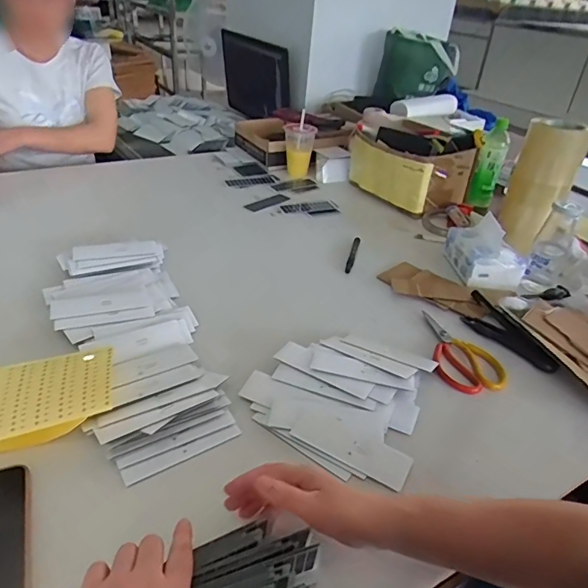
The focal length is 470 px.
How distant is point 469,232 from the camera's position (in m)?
0.87

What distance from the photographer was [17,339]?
2.215 ft

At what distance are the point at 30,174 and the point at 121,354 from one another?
0.60 metres

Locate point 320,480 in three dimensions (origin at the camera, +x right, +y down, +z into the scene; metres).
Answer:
(0.024, 0.167, 0.415)

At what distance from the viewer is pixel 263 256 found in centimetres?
104.4

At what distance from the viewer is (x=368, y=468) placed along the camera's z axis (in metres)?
0.52

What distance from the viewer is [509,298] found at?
77.8 cm

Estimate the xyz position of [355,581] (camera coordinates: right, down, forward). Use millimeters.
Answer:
(106, 495, 795)

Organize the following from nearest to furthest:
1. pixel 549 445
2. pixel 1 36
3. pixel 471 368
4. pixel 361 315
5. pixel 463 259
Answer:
1. pixel 549 445
2. pixel 471 368
3. pixel 361 315
4. pixel 463 259
5. pixel 1 36

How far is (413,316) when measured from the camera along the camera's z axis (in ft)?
2.53

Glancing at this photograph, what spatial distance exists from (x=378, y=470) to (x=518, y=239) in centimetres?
79.3

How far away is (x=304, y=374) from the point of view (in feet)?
1.99

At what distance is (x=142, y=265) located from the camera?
80.8cm

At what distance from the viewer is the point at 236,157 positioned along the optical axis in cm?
129.6

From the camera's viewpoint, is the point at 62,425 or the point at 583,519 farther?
the point at 62,425

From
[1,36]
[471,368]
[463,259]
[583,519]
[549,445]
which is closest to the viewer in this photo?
[583,519]

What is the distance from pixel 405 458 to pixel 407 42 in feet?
4.39

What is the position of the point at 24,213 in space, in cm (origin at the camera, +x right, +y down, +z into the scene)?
(-56.9, -16.9, 99.6)

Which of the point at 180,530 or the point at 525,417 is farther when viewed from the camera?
the point at 525,417

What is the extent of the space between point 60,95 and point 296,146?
1.988 feet

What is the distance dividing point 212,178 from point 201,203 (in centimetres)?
7.1

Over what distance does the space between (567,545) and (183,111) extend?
65.88 inches

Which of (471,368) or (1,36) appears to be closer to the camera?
(471,368)
